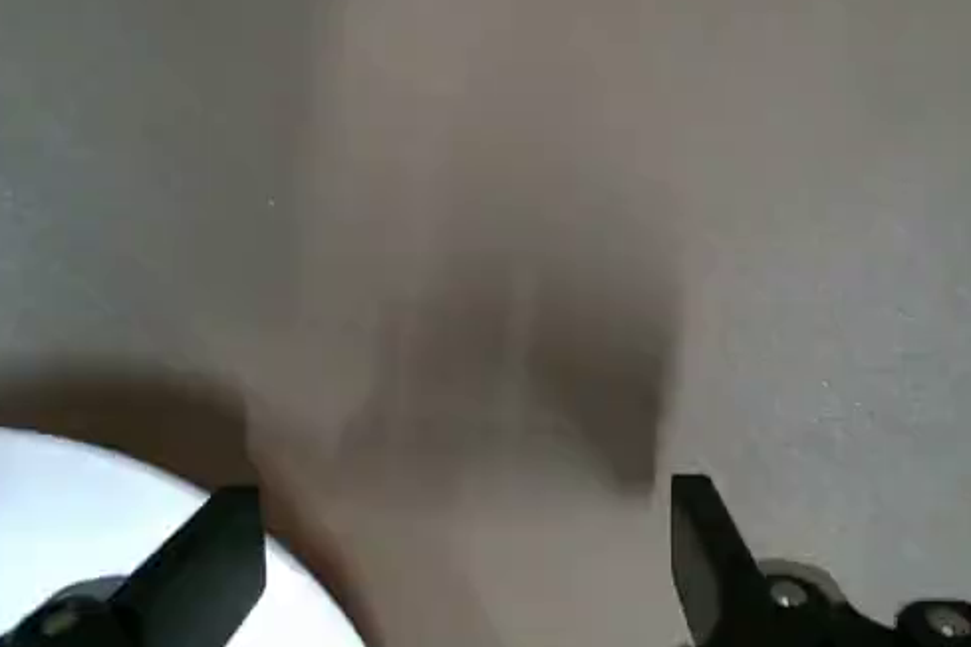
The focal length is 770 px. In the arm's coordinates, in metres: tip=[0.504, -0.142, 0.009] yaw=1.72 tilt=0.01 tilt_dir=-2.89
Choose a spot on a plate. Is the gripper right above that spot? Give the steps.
Plate: at (18, 538)
Going straight down, the gripper lands at: (474, 476)
Gap right in the picture ≈ -0.093 m
Gap up in the picture ≈ -0.009 m
Picture right, in the arm's axes = (cos(yaw), sin(yaw)) = (cos(1.72), sin(1.72)) = (-0.149, 0.989)
Picture up, in the arm's axes = (-sin(yaw), cos(yaw)) = (-0.989, -0.149)
Move = gap right × picture right + gap up × picture up = -0.093 × (-0.149, 0.989) + (-0.009) × (-0.989, -0.149) = (0.023, -0.091) m
New position = tip + move = (0.504, -0.142) + (0.023, -0.091) = (0.527, -0.233) m
Distance to move = √(0.023² + (-0.091)²) = 0.094 m
Lined up (within 0.02 m)? 0.094 ≥ 0.02, so no
